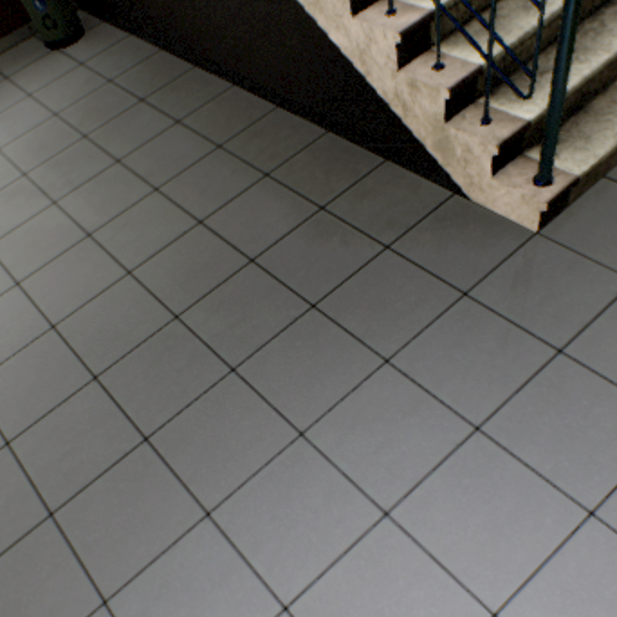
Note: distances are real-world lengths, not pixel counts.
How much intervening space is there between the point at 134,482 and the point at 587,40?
3.07 m

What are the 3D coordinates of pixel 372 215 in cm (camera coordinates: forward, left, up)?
(318, -34, 46)

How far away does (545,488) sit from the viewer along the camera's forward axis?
2012 mm

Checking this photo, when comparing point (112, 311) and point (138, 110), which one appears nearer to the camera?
point (112, 311)

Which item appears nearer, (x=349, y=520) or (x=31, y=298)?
(x=349, y=520)

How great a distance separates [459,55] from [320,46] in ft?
2.91

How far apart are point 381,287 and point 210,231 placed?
43.3 inches

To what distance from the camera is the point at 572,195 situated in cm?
292

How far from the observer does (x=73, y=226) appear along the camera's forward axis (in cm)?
367

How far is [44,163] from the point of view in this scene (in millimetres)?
4228

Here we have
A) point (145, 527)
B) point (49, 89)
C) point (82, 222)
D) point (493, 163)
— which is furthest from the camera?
point (49, 89)

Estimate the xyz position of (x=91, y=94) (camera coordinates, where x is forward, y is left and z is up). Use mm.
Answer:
(4745, 1661, 1572)

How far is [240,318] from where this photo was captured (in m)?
2.87

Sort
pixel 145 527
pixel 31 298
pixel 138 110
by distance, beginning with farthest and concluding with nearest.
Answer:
pixel 138 110 > pixel 31 298 > pixel 145 527

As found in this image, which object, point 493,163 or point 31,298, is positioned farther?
point 31,298

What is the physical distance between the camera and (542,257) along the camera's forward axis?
276cm

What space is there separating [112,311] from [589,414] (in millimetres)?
2330

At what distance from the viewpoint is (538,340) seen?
8.03ft

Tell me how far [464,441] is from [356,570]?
2.16 ft

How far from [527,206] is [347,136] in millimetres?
1302

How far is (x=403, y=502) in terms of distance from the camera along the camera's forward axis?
6.80ft

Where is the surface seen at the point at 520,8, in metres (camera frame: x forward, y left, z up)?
(3.16, -1.04, 1.43)

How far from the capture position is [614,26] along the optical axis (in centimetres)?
322
